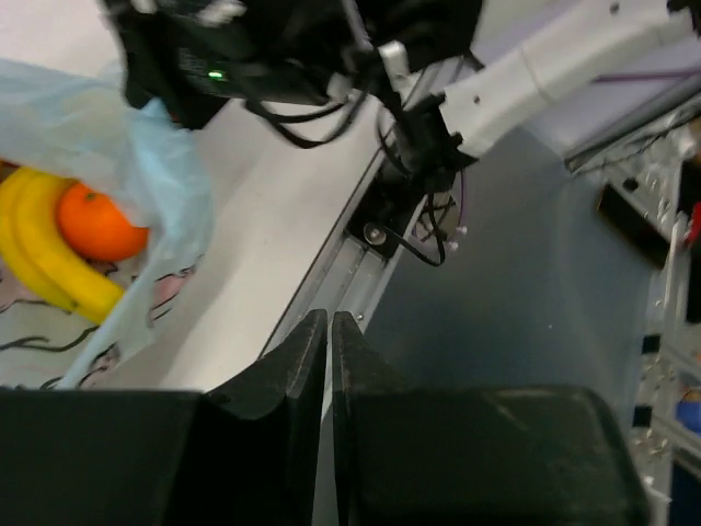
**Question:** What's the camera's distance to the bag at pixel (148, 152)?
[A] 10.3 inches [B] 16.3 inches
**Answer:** A

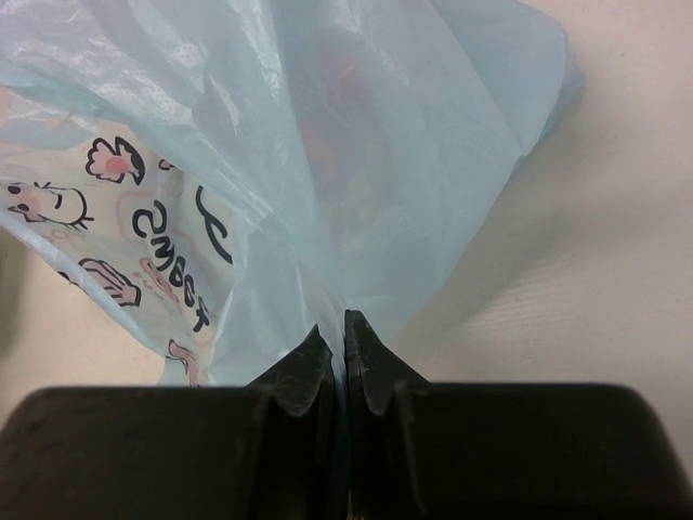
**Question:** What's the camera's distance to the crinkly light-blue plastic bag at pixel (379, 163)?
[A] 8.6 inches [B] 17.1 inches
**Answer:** A

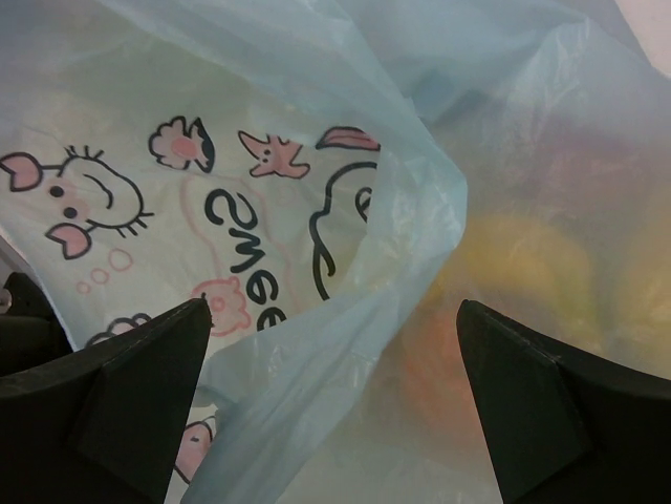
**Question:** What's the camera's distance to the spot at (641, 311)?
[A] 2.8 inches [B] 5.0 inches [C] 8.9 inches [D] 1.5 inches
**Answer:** C

